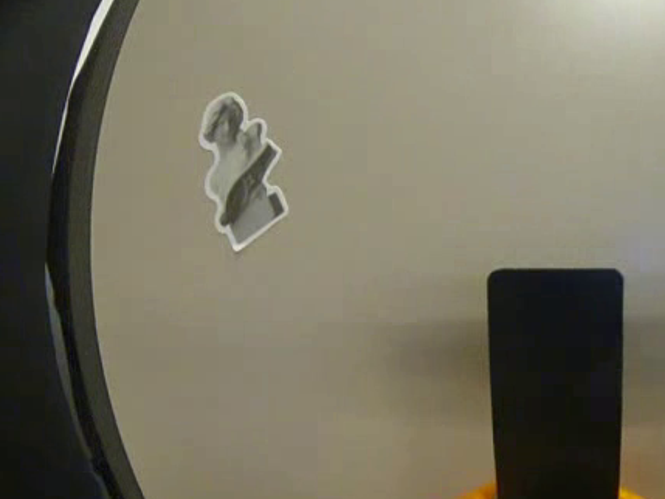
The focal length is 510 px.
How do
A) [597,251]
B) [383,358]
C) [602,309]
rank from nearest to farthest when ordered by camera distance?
1. [602,309]
2. [597,251]
3. [383,358]

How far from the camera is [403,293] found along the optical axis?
6.63 inches

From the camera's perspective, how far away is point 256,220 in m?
0.187

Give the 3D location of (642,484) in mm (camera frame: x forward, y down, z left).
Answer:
(140, 106, -108)

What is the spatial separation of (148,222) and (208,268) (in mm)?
40

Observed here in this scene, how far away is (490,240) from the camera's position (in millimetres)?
158

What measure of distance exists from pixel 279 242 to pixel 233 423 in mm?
88

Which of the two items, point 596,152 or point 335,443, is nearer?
point 596,152

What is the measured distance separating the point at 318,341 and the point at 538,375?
9.4 centimetres

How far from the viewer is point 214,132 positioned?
190mm

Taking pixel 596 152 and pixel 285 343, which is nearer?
pixel 596 152

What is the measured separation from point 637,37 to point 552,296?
0.123 meters

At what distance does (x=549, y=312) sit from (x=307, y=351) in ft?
0.338

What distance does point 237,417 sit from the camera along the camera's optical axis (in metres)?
0.195

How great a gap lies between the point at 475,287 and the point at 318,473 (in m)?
0.109

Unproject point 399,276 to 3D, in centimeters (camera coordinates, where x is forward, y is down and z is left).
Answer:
(16.9, 1.1, -2.3)

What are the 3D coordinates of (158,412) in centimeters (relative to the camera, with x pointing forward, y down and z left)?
(21.1, 8.0, 8.9)

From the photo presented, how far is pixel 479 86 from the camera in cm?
15.9

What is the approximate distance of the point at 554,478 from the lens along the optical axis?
97mm

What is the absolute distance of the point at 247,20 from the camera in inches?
7.56

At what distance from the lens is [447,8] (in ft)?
0.535

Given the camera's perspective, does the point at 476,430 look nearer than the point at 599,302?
No

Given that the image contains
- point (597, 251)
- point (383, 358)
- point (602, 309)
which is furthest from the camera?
point (383, 358)
